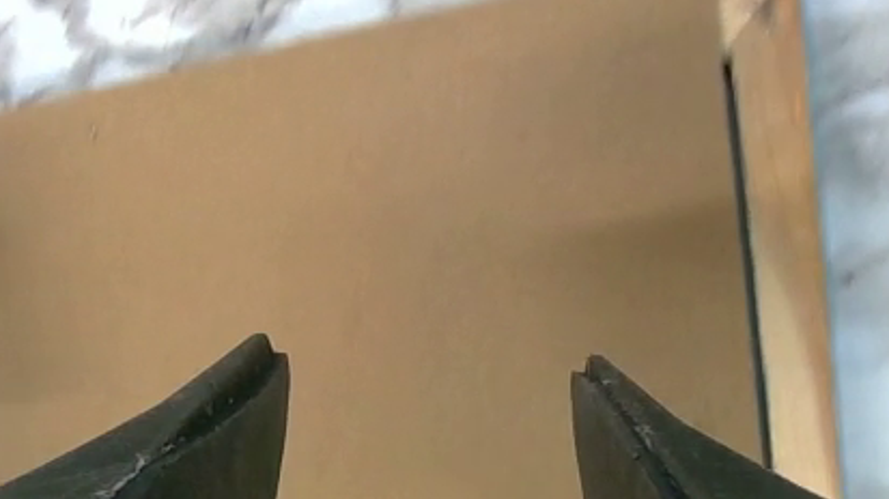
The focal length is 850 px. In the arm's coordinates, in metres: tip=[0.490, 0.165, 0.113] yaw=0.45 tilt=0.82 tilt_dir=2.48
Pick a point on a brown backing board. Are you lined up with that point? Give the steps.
Brown backing board: at (455, 203)
Going straight down, the gripper lands at: (566, 300)
Gap right in the picture ≈ -0.029 m
Gap up in the picture ≈ 0.024 m
Picture right, in the arm's axes = (cos(yaw), sin(yaw)) = (cos(0.45), sin(0.45)) = (0.900, 0.435)
Picture up, in the arm's axes = (-sin(yaw), cos(yaw)) = (-0.435, 0.900)
Move = gap right · picture right + gap up · picture up = -0.029 · (0.900, 0.435) + 0.024 · (-0.435, 0.900) = (-0.037, 0.009) m
Goal = tip + move = (0.490, 0.165) + (-0.037, 0.009) = (0.453, 0.174) m
Length of the move = √((-0.037)² + 0.009²) = 0.038 m
Lined up (within 0.02 m)? 0.038 ≥ 0.02, so no
